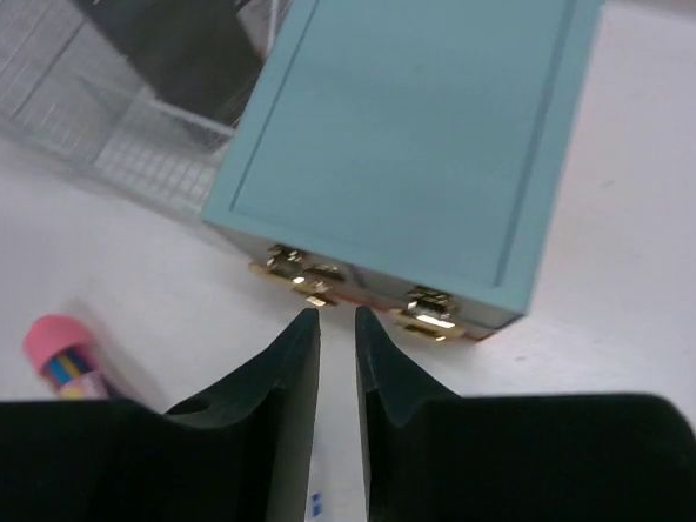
> Would you say the pink-capped stick at (58, 348) or the spot at pixel (14, 181) is farther from the camera?
spot at pixel (14, 181)
> camera to the spot at pixel (79, 363) distance pls
I need it in millimeters. Roughly is fine.
341
> How far is the spot at pixel (212, 202) from me, looking through this camera? I need it in millimeters. Roughly is fine.
233
> How far does the camera sit from the spot at pixel (436, 162)? I need it in millimeters. Roughly is fine.
225
> From this vantage point, how far off is the spot at pixel (282, 461)? I need it in millimeters. Roughly is fine.
75
